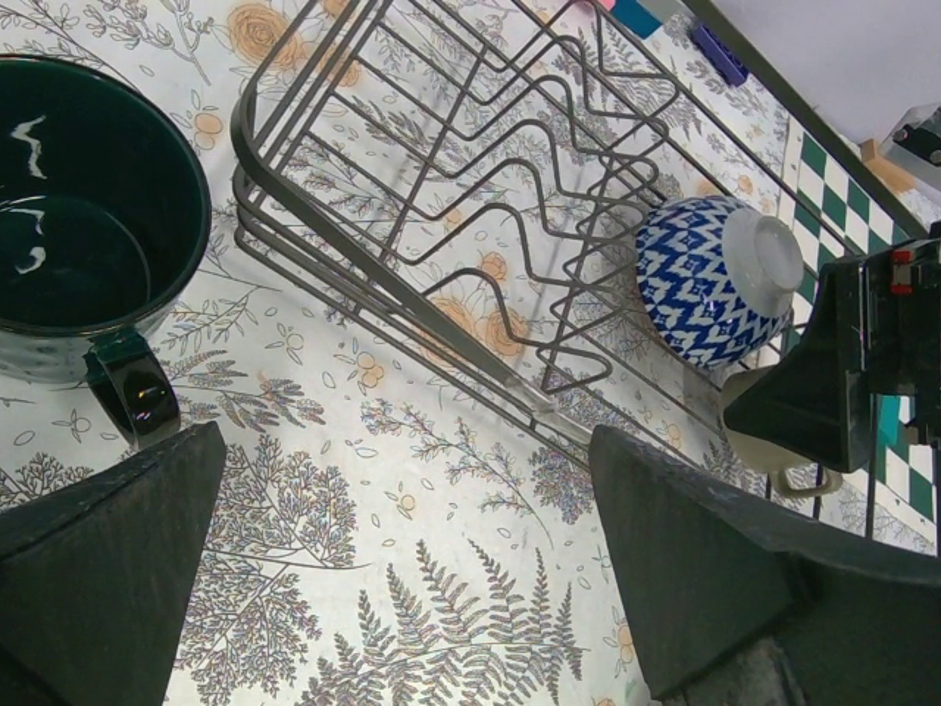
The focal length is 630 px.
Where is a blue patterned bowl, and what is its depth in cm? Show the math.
Pixel: (721, 271)
Edge pixels: (691, 198), (752, 351)
Span in pixels = √((752 − 691)² + (351 − 198)²) = 165 px
True span ≈ 10.0 cm
Distance = focal length × true span / span in pixels = 630 × 10.0 / 165 = 38.2 cm
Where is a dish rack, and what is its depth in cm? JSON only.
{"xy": [460, 153], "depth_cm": 37.8}
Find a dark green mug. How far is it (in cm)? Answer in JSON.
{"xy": [37, 205], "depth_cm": 24.8}
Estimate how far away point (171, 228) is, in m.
0.231
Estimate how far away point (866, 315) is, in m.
0.285
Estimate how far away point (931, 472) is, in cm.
56.0
